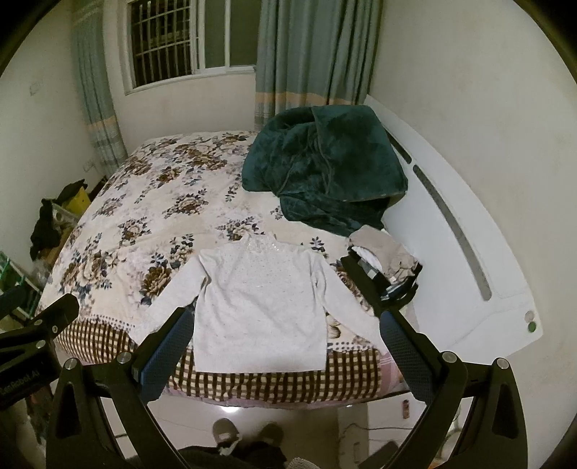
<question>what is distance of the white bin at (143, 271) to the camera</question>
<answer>There isn't a white bin in this view.</answer>
<question>Point to a white sweater.</question>
<answer>(258, 307)</answer>
<question>Estimate how far from the lens the bed at (144, 202) is.</question>
<answer>Approximately 1062 mm.</answer>
